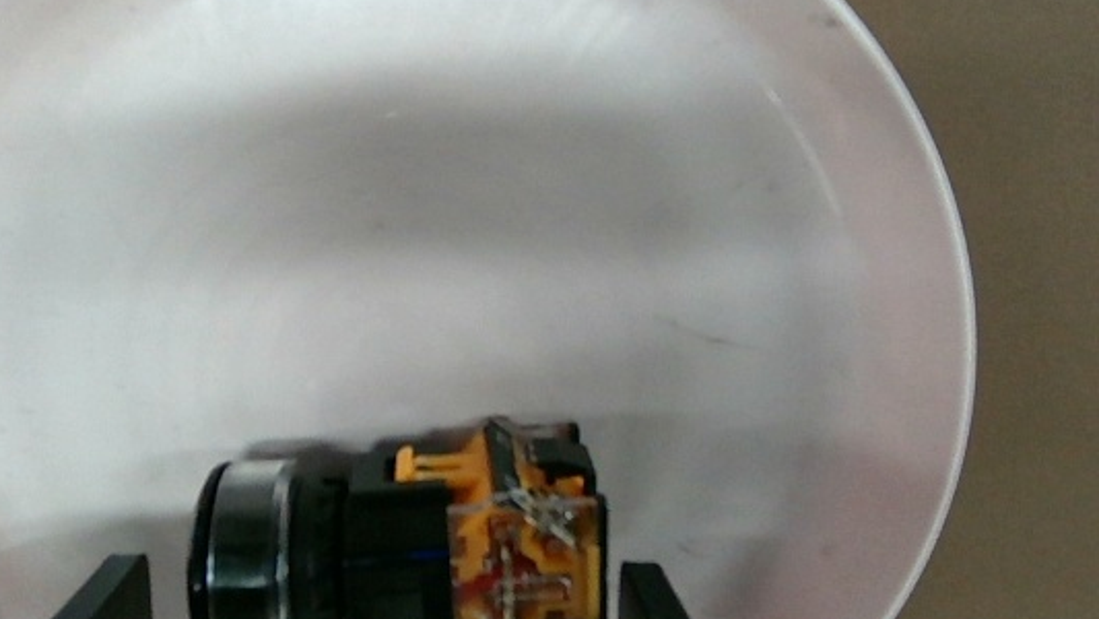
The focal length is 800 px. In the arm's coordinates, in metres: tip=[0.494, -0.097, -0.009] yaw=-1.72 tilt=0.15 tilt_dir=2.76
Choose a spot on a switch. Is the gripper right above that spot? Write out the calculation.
Switch: pixel (409, 570)
Going straight down, the gripper lands at: (391, 580)
Offset right in the image ≈ 0.006 m
Offset up in the image ≈ 0.025 m
Image right, in the arm's axes = (cos(yaw), sin(yaw)) = (cos(-1.72), sin(-1.72)) = (-0.149, -0.989)
Image up, in the arm's axes = (-sin(yaw), cos(yaw)) = (0.989, -0.149)
Move = offset right × image right + offset up × image up = 0.006 × (-0.149, -0.989) + 0.025 × (0.989, -0.149) = (0.024, -0.010) m
Target = tip + move = (0.494, -0.097) + (0.024, -0.010) = (0.518, -0.107) m
Length of the move = √(0.024² + (-0.010)²) = 0.026 m
Lined up (within 0.02 m)? 0.026 ≥ 0.02, so no
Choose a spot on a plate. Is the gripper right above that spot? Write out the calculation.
Plate: pixel (401, 102)
Going straight down, the gripper lands at: (391, 580)
Offset right in the image ≈ 0.005 m
Offset up in the image ≈ 0.096 m
Image right, in the arm's axes = (cos(yaw), sin(yaw)) = (cos(-1.72), sin(-1.72)) = (-0.149, -0.989)
Image up, in the arm's axes = (-sin(yaw), cos(yaw)) = (0.989, -0.149)
Move = offset right × image right + offset up × image up = 0.005 × (-0.149, -0.989) + 0.096 × (0.989, -0.149) = (0.094, -0.019) m
Target = tip + move = (0.494, -0.097) + (0.094, -0.019) = (0.588, -0.116) m
Length of the move = √(0.094² + (-0.019)²) = 0.096 m
Lined up (within 0.02 m)? 0.096 ≥ 0.02, so no
